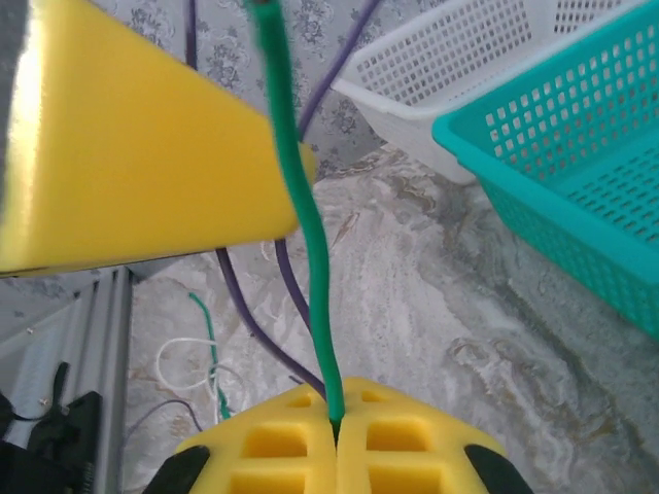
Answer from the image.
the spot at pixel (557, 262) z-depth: 28.9 cm
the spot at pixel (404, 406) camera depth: 7.6 cm
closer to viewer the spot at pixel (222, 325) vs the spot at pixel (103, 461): the spot at pixel (103, 461)
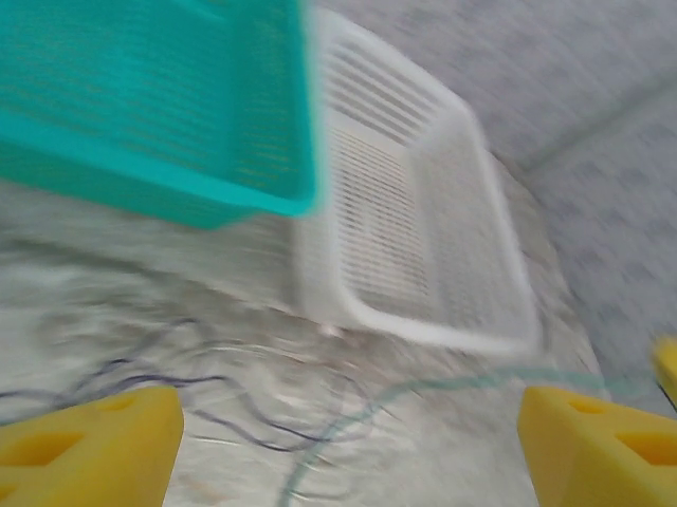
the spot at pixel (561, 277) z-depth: 78.3 cm
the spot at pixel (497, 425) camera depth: 48.2 cm
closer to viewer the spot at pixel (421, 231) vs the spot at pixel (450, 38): the spot at pixel (421, 231)
